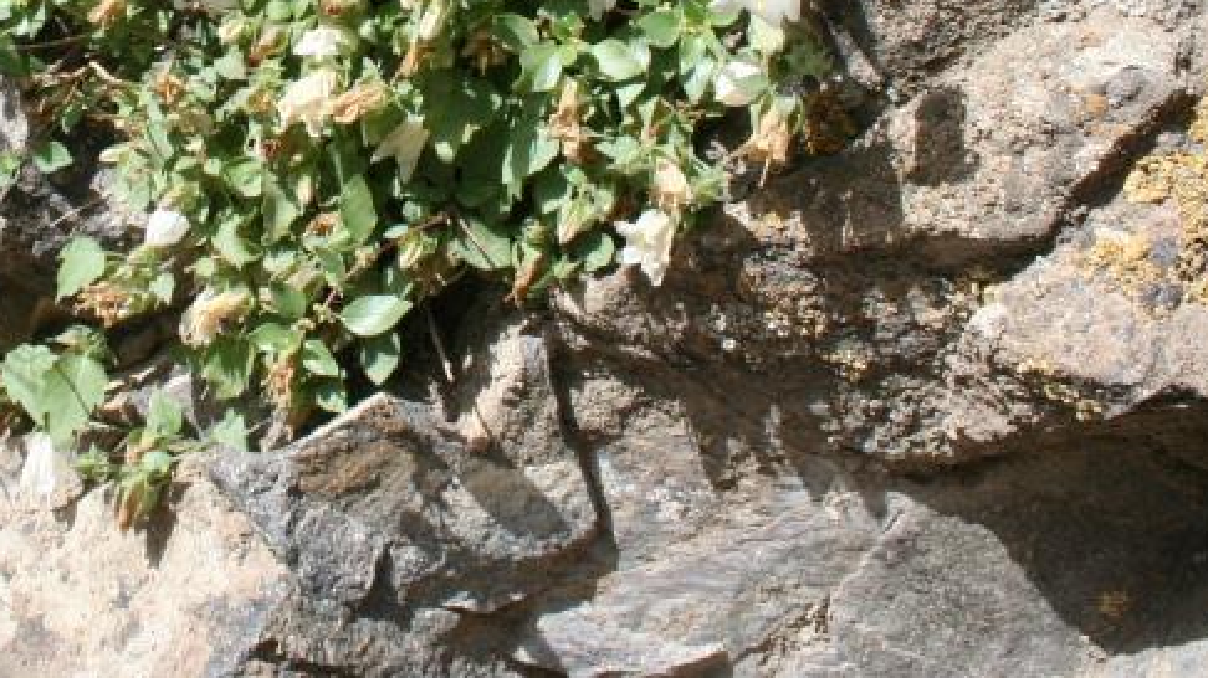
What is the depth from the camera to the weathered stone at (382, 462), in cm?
149.4
